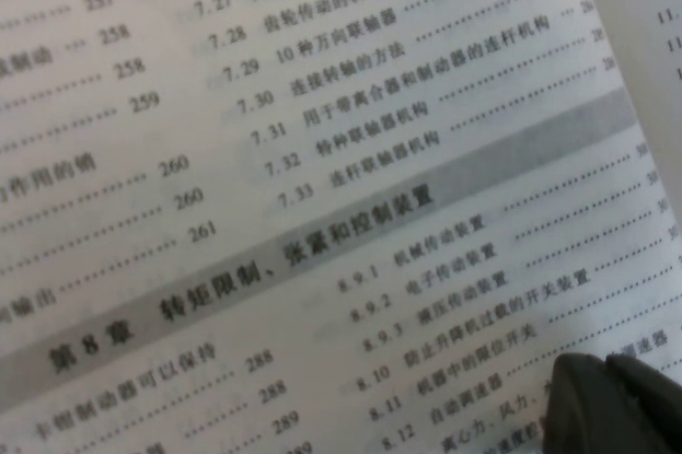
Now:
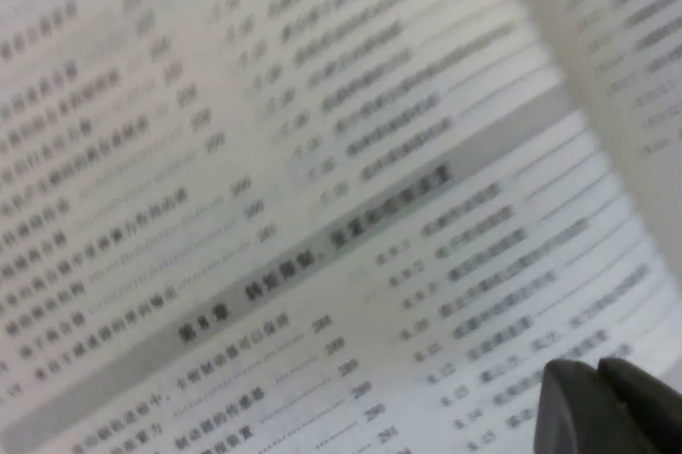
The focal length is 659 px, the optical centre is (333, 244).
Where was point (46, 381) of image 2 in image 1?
out of view
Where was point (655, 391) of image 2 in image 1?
on the gripper
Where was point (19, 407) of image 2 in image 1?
out of view
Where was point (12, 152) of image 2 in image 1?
out of view
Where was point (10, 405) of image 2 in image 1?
out of view
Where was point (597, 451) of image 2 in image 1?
on the gripper
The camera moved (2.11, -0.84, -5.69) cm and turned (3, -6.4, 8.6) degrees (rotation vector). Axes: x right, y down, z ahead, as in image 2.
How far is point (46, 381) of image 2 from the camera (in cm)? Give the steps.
Same point in image 1: out of view, so can't triangulate
Depth by eye ≈ 15.9 cm
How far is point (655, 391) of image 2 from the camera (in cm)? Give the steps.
Same point in image 1: it moves with the camera, so can't triangulate
Depth by eye ≈ 9.7 cm
